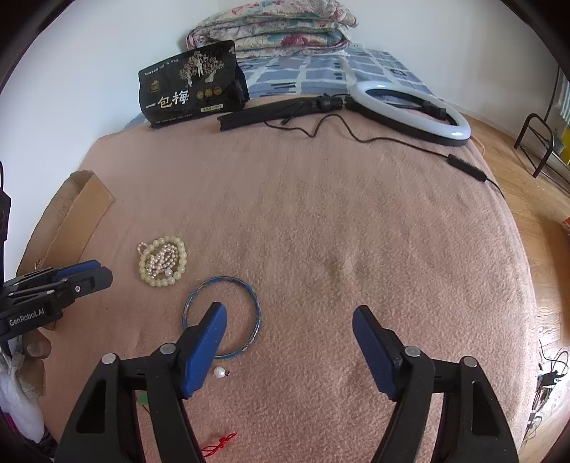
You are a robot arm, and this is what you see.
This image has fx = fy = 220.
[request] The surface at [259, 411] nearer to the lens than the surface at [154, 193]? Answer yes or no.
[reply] Yes
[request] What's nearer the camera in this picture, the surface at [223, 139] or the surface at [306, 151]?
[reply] The surface at [306, 151]
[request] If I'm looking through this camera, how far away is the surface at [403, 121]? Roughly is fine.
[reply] Roughly 26 centimeters
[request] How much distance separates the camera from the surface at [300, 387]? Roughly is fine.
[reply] Roughly 13 centimeters
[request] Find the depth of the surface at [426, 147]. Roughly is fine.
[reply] Roughly 25 centimeters
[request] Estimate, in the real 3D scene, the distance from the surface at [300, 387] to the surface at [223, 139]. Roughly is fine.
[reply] Roughly 34 centimeters
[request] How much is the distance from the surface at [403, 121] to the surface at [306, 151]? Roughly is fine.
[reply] Roughly 16 centimeters
